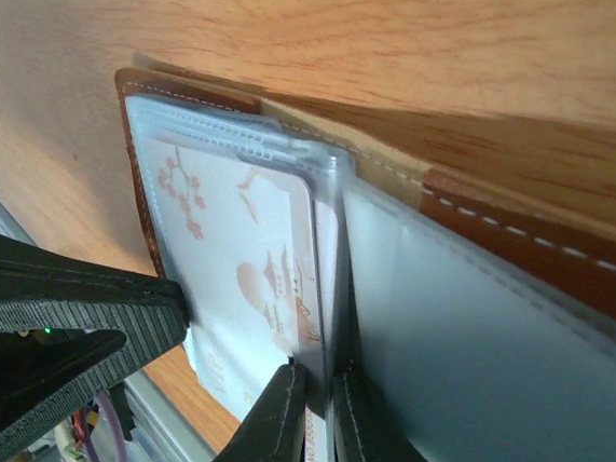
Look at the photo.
The distance between the lens and the spot at pixel (471, 294) is 6 cm.
Looking at the spot at pixel (389, 402) and the spot at pixel (185, 215), the camera sits closer to the spot at pixel (389, 402).
In camera coordinates, the spot at pixel (245, 303) has a depth of 10 cm.
The z-distance from the camera to the spot at pixel (455, 335) is 7 cm.
The real-world distance between the spot at pixel (391, 218) and the spot at pixel (455, 335) is approximately 2 cm.
Weighing the spot at pixel (230, 267) against the spot at pixel (391, 218) for camera distance, the nearer is the spot at pixel (391, 218).
Measured point to point, the spot at pixel (230, 267) and the spot at pixel (389, 402) are 5 cm apart.
